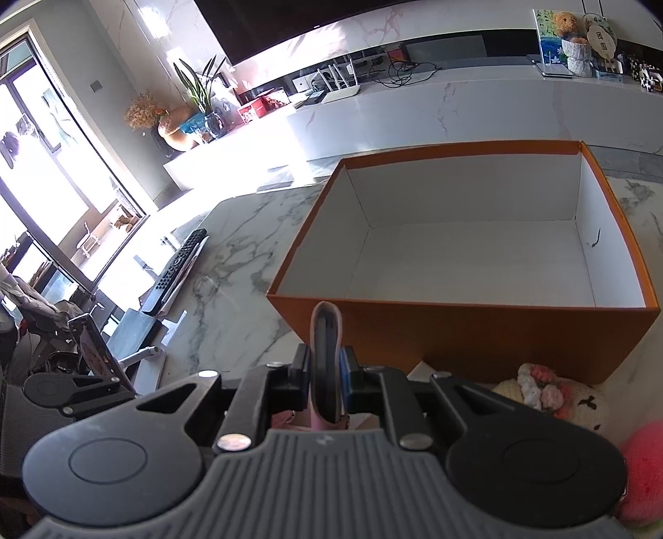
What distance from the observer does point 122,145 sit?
6.539 feet

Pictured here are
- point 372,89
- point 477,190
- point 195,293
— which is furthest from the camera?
point 372,89

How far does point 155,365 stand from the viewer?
1.369 feet

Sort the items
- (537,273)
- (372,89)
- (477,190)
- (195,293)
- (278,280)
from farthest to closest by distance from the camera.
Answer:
(372,89), (195,293), (477,190), (537,273), (278,280)

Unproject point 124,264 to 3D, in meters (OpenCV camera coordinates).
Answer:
(-1.650, -0.124, 2.117)

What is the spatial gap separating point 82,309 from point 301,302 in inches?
93.17

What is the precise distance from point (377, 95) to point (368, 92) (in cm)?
5.3

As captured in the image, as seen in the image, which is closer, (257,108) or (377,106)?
(377,106)

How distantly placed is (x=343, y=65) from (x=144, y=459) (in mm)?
1739

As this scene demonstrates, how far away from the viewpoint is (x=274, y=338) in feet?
1.236

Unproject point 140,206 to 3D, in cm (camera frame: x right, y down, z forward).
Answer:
(-169.7, -66.7, 238.5)

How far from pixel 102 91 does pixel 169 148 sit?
88.0 centimetres

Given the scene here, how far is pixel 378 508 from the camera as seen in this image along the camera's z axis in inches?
1.61

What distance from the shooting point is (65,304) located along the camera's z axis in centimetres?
130.1

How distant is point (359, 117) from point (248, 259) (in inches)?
46.10

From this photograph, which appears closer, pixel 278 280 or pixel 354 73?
pixel 278 280

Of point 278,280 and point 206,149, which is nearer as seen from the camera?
point 278,280

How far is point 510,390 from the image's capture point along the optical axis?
17.2 centimetres

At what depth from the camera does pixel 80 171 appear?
2.445 meters

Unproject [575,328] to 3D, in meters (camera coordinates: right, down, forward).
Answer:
(0.155, 0.031, 0.147)

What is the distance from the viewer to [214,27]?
1242 millimetres

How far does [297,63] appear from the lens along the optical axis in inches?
57.00

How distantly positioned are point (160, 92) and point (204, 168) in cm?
83.9
